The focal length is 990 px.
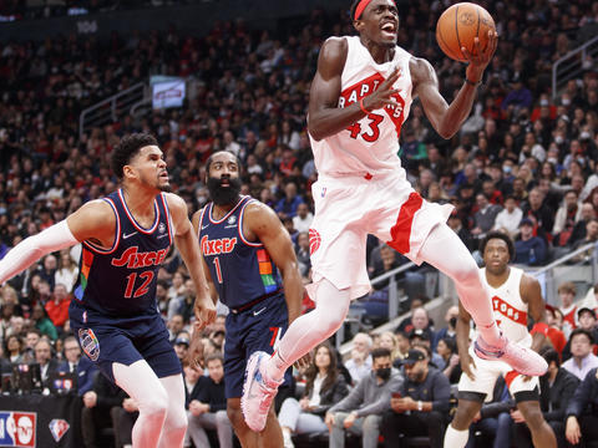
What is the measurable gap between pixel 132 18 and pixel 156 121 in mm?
5069

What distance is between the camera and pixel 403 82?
18.4 feet

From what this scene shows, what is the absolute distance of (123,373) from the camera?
602 cm

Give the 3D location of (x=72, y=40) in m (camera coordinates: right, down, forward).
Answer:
(-6.46, -5.25, 28.31)

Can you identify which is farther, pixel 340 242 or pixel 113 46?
pixel 113 46

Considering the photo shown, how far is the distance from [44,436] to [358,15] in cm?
759

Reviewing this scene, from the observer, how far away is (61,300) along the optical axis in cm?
1577

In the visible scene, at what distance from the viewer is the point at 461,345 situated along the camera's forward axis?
26.6 feet

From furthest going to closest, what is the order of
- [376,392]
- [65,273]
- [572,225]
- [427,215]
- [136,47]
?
[136,47], [65,273], [572,225], [376,392], [427,215]

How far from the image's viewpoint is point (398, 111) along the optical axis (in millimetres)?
5586

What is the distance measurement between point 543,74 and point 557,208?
541 cm

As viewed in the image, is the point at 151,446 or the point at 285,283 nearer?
the point at 151,446

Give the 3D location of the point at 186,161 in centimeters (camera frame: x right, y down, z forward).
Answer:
(-237, -132, 2086)

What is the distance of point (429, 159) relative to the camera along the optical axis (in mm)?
16468

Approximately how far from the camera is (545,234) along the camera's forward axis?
13201mm

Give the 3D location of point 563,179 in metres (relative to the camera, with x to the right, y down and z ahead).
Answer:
(3.82, -0.64, 14.42)

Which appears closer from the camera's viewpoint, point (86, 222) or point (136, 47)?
point (86, 222)

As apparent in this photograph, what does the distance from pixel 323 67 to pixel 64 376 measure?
7213 millimetres

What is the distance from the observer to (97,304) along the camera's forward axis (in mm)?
6312

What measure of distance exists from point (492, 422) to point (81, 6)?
22720 millimetres

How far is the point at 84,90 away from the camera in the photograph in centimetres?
2697

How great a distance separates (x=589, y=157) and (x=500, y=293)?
7177 millimetres

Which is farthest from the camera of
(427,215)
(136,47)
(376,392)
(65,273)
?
(136,47)
